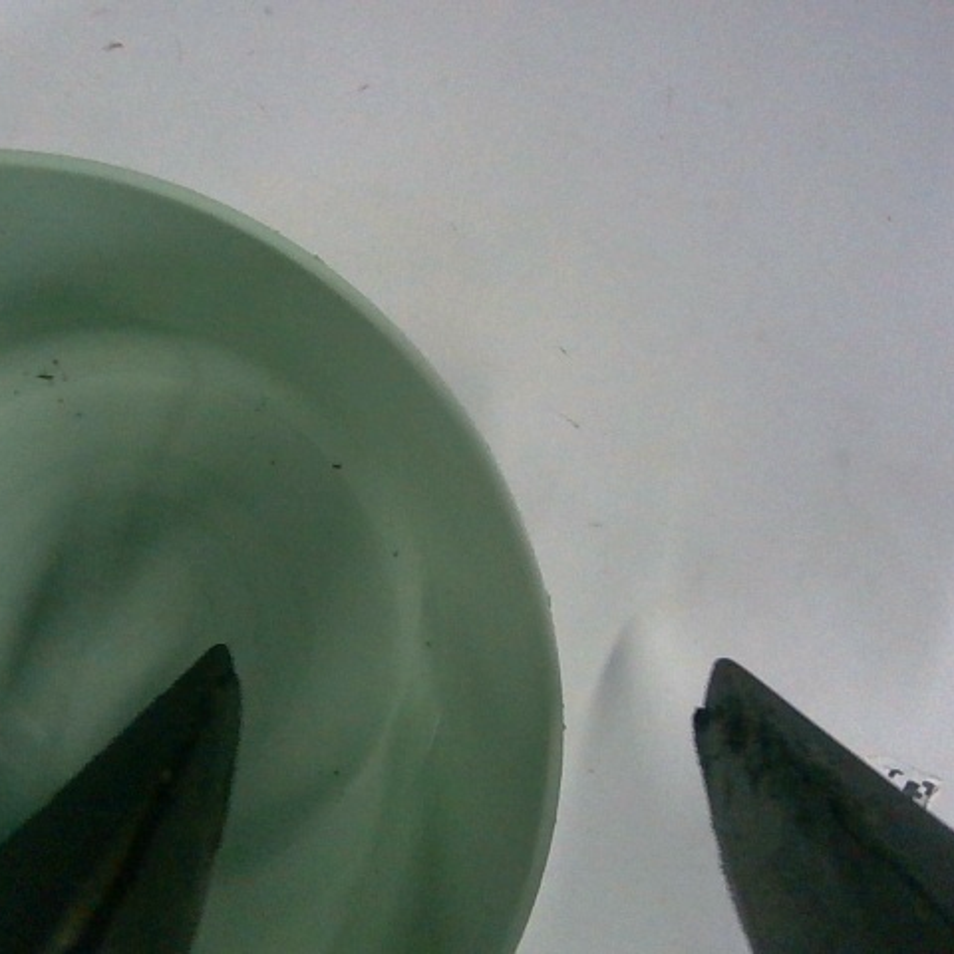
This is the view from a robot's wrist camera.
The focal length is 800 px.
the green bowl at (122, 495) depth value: 13 centimetres.
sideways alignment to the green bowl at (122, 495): 5 centimetres left.
